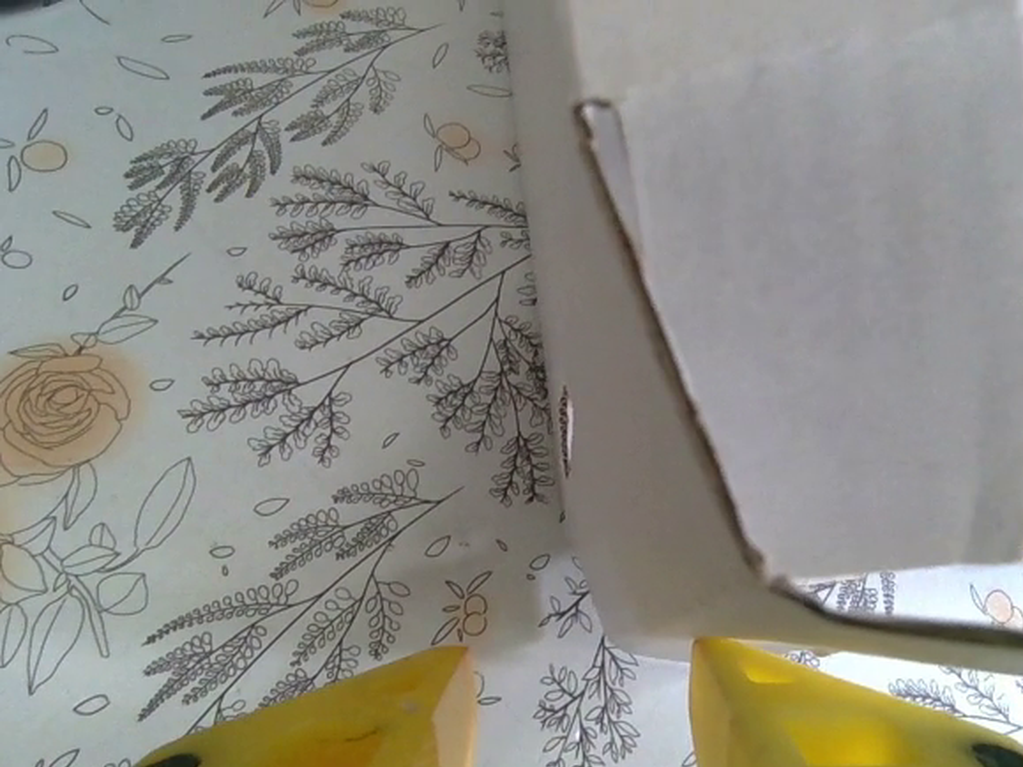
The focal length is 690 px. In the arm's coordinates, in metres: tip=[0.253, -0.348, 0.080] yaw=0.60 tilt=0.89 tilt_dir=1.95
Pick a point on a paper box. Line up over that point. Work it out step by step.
Paper box: at (783, 216)
Spot straight below the gripper: (507, 695)
Offset right in the image ~ -0.003 m
Offset up in the image ~ 0.025 m
Image right, in the arm's axes = (cos(yaw), sin(yaw)) = (cos(0.60), sin(0.60)) = (0.825, 0.565)
Image up, in the arm's axes = (-sin(yaw), cos(yaw)) = (-0.565, 0.825)
Move = offset right * image right + offset up * image up = -0.003 * (0.825, 0.565) + 0.025 * (-0.565, 0.825) = (-0.017, 0.019) m
Goal = tip + move = (0.253, -0.348) + (-0.017, 0.019) = (0.236, -0.329) m
Length of the move = sqrt((-0.017)**2 + 0.019**2) = 0.025 m
Lined up already (within 0.02 m)? 0.025 >= 0.02, so no
